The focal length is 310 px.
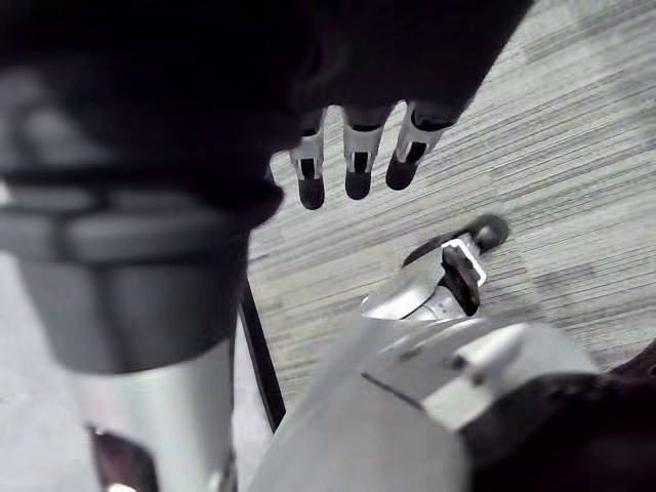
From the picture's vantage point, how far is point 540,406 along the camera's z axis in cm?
9.6

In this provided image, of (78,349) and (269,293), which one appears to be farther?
(269,293)

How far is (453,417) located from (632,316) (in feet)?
1.929

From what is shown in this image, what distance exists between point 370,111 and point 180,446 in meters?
0.110

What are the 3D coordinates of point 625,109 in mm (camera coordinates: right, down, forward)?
(493, -240, 484)

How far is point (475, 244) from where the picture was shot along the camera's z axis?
1.793 feet

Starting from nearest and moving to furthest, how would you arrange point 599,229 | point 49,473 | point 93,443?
point 93,443
point 49,473
point 599,229

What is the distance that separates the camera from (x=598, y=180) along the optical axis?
0.500 meters

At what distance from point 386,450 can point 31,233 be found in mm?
120

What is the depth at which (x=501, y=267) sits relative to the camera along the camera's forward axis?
0.556 m

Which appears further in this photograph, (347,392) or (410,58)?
(347,392)

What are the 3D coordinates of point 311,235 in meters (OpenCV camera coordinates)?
(-0.019, -0.053, 0.718)

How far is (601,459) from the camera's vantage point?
7.5 centimetres

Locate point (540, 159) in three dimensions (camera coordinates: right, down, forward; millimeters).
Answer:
(384, -171, 533)

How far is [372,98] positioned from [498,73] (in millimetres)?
648

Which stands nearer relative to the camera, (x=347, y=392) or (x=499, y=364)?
(x=499, y=364)

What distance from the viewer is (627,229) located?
48.4cm

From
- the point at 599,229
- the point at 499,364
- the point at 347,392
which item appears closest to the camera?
the point at 499,364

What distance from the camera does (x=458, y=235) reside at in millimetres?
571

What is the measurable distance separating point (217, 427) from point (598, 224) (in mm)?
645

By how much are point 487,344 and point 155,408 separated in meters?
0.125

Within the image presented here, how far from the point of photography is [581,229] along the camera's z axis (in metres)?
0.509

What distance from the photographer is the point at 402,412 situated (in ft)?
0.397
